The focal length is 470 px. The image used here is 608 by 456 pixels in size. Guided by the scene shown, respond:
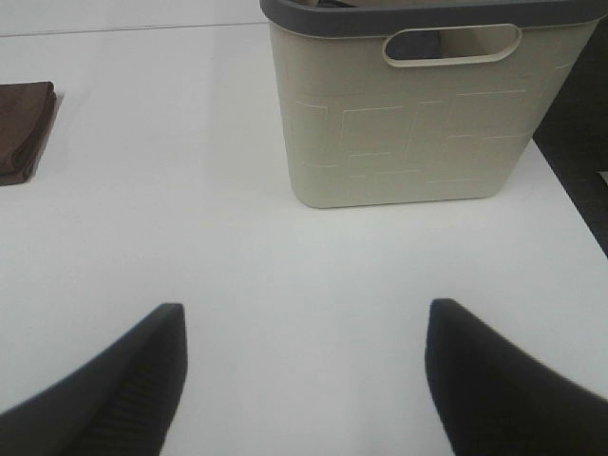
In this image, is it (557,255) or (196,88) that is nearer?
(557,255)

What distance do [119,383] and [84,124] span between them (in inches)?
21.33

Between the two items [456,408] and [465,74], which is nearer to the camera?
[456,408]

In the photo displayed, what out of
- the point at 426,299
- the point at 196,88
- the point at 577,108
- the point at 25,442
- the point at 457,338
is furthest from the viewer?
the point at 577,108

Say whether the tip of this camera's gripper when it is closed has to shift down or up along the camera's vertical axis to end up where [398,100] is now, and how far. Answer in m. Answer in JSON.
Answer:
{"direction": "up", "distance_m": 0.115}

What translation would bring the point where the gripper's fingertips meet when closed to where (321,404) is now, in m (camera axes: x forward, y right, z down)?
(0.228, 0.012, 0.109)

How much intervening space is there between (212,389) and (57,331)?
0.453ft

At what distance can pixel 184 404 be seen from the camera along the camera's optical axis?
348 mm

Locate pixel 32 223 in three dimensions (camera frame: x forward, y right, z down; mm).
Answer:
(458, -259, 12)

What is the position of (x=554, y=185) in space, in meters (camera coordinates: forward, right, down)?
(0.490, 0.256, -0.026)

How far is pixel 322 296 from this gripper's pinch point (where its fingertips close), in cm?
28.9

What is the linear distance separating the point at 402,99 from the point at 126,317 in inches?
11.05

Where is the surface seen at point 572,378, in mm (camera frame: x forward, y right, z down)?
(360, 201, 125)

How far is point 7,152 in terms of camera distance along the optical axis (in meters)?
0.484

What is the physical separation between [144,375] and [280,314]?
1.016 feet

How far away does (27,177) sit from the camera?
49.6 cm

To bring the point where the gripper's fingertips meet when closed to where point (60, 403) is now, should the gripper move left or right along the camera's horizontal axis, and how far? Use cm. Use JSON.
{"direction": "left", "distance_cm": 3.8}

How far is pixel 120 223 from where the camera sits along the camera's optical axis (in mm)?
458

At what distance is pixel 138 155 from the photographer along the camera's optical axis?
0.523 metres

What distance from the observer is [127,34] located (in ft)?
2.259

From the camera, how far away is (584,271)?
423mm

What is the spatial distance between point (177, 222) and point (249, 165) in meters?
0.102

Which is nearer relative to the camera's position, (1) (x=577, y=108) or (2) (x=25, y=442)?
(2) (x=25, y=442)

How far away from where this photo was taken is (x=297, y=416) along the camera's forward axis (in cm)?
34.3

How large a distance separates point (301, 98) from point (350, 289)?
0.167m

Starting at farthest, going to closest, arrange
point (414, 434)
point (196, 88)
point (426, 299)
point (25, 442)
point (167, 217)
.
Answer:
point (196, 88) → point (167, 217) → point (426, 299) → point (414, 434) → point (25, 442)

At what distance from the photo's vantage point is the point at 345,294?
1.337 feet
